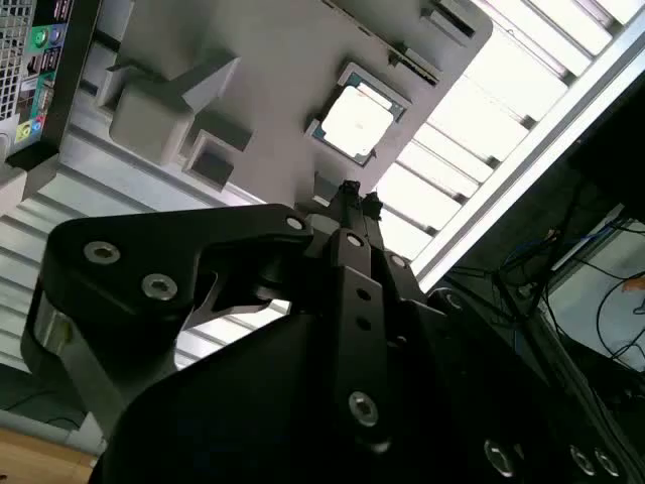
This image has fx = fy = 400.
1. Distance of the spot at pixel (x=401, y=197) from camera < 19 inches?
yes
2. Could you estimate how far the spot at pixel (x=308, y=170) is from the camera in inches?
13.1 inches
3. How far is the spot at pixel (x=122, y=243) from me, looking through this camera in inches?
3.1 inches
